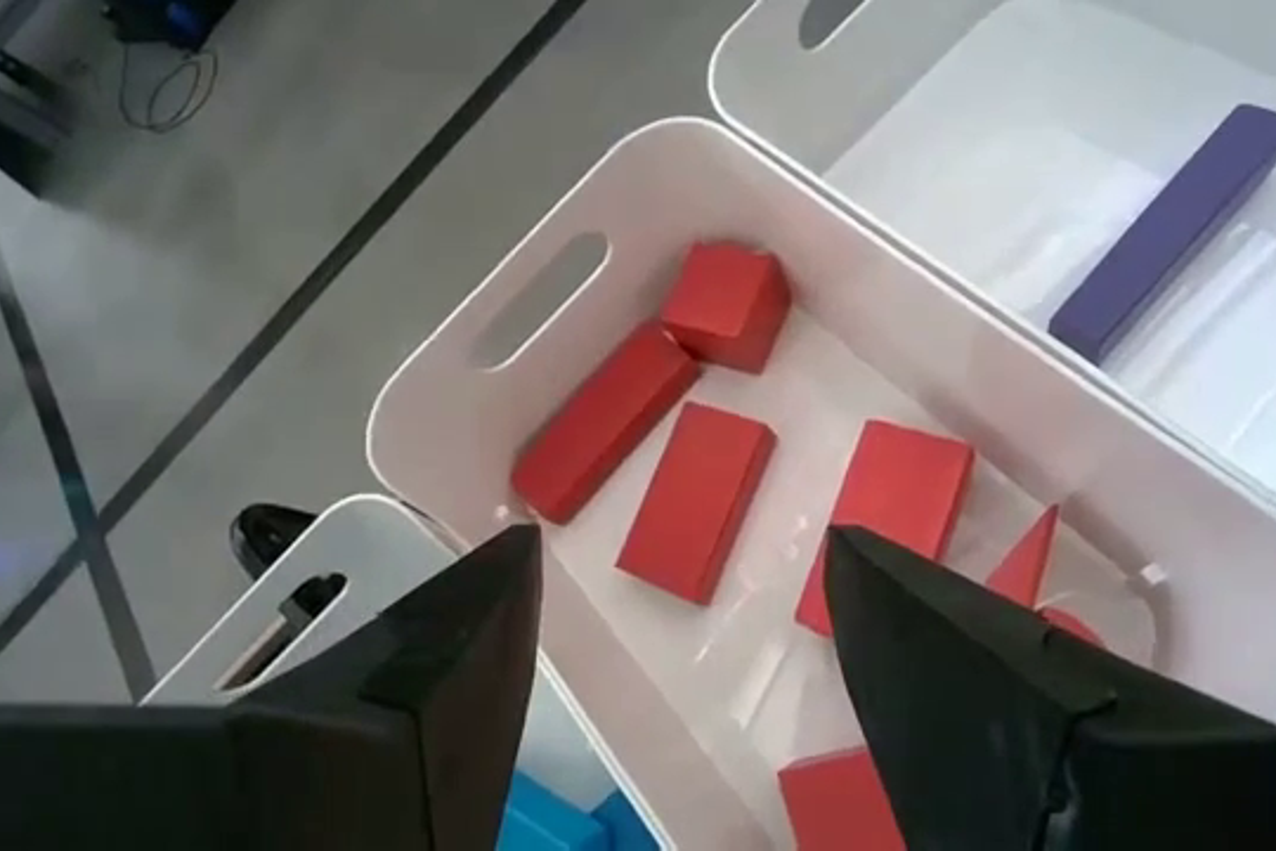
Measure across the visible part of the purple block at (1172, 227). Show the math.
Actual size: about 1.7 cm
Opposite edges: (1148, 205), (1197, 249)
Size in pixels = sqrt((1197 - 1148)^2 + (249 - 205)^2) = 66 px
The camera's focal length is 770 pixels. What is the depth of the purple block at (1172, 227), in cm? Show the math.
Depth = focal length * actual size / size in pixels = 770 * 1.7 / 66 = 19.8 cm
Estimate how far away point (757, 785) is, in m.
0.228
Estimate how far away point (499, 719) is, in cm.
8.3
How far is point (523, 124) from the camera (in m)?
1.551
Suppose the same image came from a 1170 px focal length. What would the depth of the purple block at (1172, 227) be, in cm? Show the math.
Depth = focal length * actual size / size in pixels = 1170 * 1.7 / 66 = 30.1 cm
